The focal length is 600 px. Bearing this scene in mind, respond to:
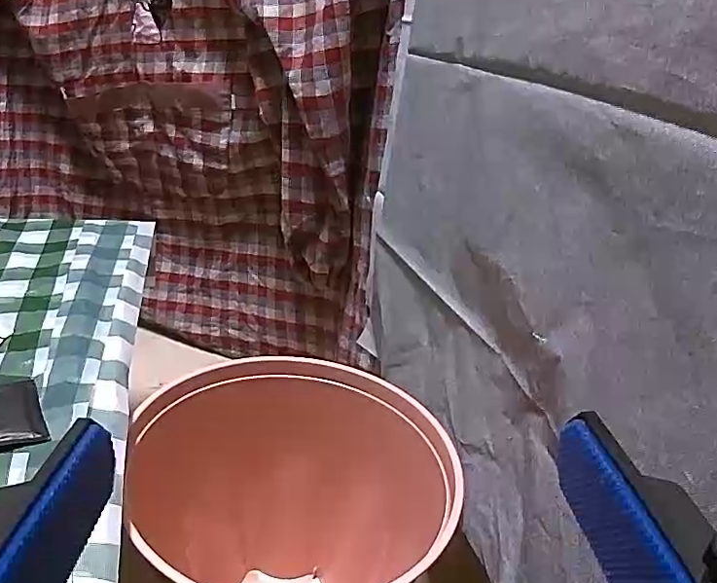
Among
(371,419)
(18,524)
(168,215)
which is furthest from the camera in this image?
(168,215)

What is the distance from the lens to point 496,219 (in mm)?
408

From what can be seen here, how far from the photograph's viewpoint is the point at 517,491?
375 mm

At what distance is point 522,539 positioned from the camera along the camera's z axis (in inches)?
14.09

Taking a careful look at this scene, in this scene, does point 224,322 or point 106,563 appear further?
point 224,322

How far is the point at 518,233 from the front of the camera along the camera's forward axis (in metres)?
0.380

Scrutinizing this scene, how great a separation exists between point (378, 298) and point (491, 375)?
0.739 ft

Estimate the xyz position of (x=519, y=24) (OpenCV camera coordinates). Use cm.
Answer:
(10.9, -17.6, 35.9)

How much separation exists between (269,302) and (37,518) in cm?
81.5

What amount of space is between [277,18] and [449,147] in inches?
11.22

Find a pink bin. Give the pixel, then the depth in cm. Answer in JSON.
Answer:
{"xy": [297, 505], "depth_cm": 56.4}

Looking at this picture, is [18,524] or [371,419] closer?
[18,524]

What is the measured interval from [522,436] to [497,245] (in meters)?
0.132

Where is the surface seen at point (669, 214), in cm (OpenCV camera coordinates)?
(14.2, -3.3, 24.4)

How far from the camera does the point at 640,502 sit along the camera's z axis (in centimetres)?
8.5

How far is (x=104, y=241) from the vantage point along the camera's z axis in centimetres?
59.3

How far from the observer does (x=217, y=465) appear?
20.30 inches

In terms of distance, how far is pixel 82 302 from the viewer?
0.486 meters
